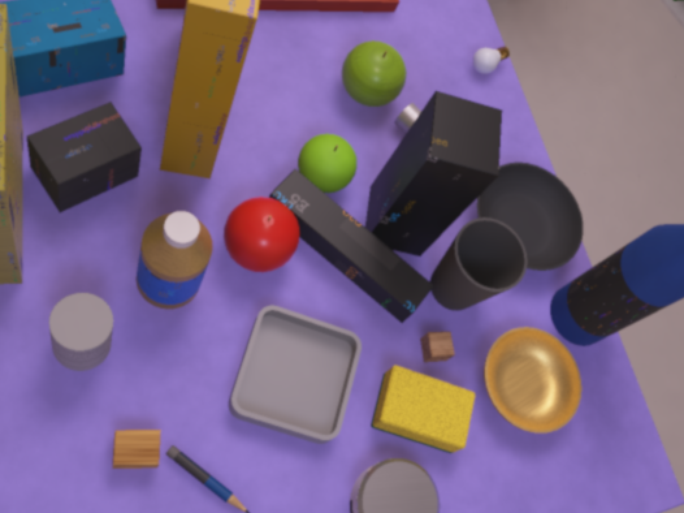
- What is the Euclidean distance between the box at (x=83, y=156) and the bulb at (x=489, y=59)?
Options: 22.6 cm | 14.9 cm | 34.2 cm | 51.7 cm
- 51.7 cm
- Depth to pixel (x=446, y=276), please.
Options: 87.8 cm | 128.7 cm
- 87.8 cm
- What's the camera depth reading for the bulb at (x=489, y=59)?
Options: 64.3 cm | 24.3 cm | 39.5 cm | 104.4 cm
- 104.4 cm
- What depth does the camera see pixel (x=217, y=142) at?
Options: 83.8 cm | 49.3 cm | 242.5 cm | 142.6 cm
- 83.8 cm
